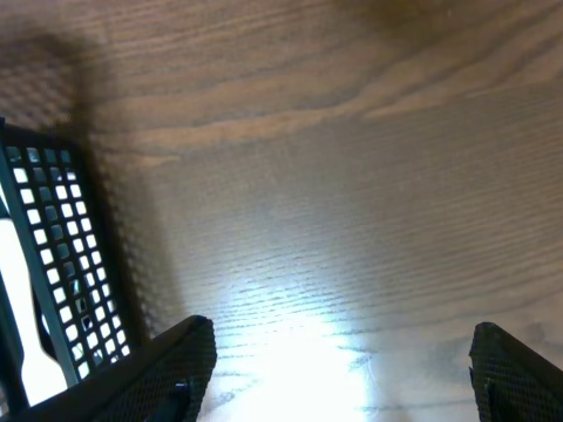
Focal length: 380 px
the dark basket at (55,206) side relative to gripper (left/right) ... left
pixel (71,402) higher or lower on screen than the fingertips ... lower
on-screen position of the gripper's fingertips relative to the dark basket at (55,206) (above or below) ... below
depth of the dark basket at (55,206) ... 24 centimetres
